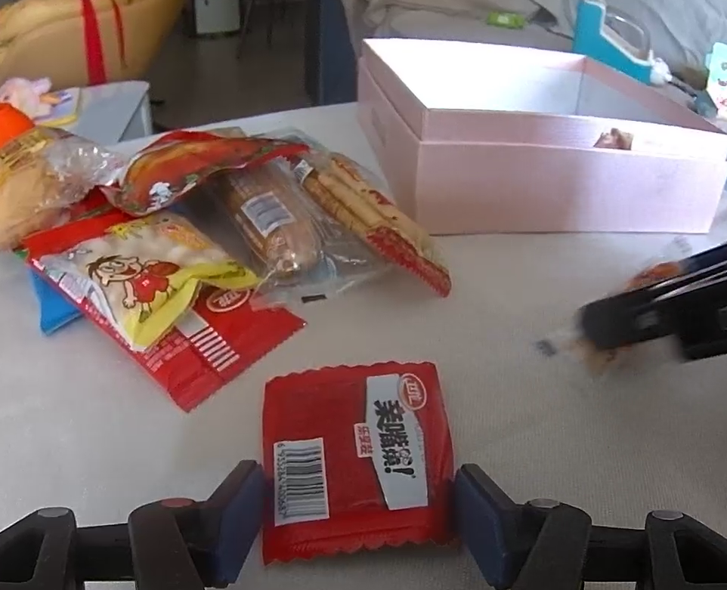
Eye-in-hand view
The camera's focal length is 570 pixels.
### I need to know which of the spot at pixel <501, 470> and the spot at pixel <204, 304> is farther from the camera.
spot at pixel <204, 304>

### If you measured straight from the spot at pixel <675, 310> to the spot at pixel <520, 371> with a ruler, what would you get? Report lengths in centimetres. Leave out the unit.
9.3

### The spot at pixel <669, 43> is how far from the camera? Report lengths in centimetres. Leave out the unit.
120.7

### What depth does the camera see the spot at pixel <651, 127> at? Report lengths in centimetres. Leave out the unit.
26.9

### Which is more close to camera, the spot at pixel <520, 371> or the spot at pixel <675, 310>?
spot at pixel <675, 310>

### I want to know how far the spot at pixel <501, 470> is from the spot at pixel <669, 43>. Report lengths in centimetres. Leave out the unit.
146.6

